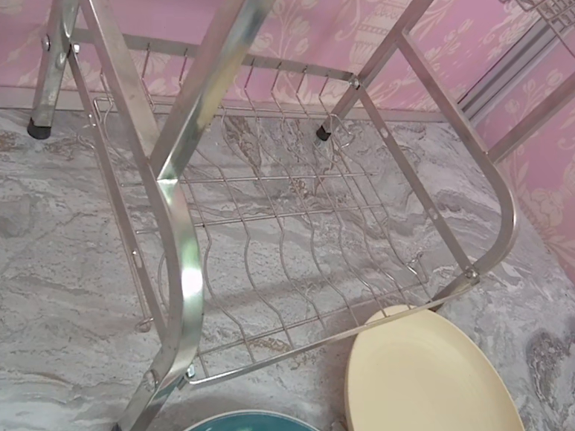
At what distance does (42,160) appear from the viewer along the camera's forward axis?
15.36 inches

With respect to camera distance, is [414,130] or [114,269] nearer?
[114,269]

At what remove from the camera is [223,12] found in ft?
0.517

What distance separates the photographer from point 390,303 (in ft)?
1.648

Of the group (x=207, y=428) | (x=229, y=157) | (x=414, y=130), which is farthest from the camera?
(x=414, y=130)

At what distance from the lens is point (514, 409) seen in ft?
1.543

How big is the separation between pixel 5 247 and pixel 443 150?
605 mm

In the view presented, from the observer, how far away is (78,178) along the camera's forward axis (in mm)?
396

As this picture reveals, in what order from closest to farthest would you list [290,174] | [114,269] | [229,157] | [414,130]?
[114,269], [229,157], [290,174], [414,130]

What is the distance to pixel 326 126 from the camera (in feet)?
1.914

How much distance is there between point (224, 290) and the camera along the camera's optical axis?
0.408 metres

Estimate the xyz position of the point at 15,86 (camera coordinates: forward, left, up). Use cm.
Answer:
(43.3, 22.7, 10.1)

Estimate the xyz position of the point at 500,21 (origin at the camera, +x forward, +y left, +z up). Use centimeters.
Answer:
(71.6, -31.2, 26.3)

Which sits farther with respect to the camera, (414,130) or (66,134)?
(414,130)

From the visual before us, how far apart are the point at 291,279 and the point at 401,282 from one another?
0.461ft

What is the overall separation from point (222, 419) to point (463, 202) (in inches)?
19.36

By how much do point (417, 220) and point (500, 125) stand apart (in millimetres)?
355

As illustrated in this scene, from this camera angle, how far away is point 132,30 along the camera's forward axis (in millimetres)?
440

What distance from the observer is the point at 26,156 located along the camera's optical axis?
1.259ft

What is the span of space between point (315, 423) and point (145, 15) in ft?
1.124

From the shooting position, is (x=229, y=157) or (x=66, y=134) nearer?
(x=66, y=134)

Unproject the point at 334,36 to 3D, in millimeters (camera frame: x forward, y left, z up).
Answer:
(566, -54, 189)

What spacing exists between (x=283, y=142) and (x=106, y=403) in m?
0.323
